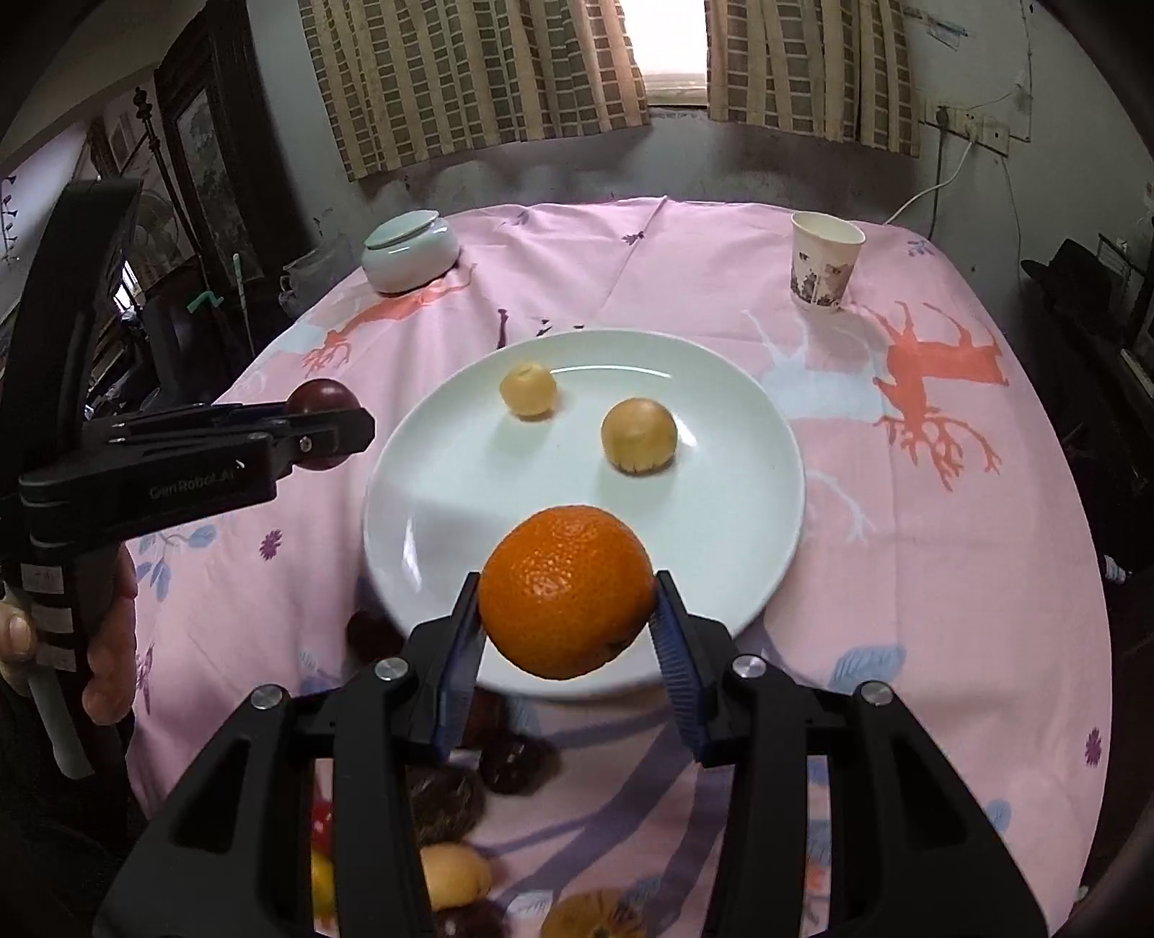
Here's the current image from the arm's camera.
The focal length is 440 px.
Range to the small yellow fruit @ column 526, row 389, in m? About 0.290 meters.
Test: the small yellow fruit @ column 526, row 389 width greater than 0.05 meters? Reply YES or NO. NO
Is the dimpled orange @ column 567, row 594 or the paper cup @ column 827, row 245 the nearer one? It's the dimpled orange.
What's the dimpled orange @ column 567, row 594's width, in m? It measures about 0.045 meters.
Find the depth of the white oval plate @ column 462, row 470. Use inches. It's about 11.5 inches away.
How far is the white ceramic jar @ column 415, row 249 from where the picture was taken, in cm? About 48.9 centimeters from the camera.
